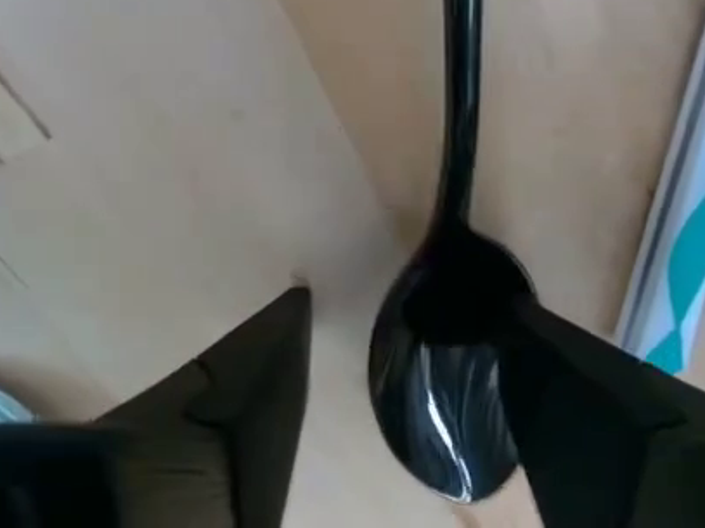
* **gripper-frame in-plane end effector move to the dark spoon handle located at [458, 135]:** right 0.6 centimetres, up 3.7 centimetres
